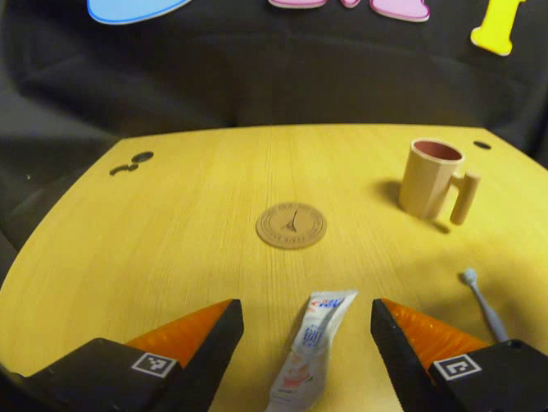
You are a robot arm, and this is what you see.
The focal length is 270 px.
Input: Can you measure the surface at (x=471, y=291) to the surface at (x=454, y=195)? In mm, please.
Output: About 225 millimeters
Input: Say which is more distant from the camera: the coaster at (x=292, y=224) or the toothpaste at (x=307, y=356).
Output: The coaster
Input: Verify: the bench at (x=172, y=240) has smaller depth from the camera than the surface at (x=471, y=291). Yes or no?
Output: No
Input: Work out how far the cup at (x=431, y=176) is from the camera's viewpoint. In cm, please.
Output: About 28.7 centimeters
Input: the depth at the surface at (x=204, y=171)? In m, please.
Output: About 0.470 meters
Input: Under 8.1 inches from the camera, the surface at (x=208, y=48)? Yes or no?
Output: No
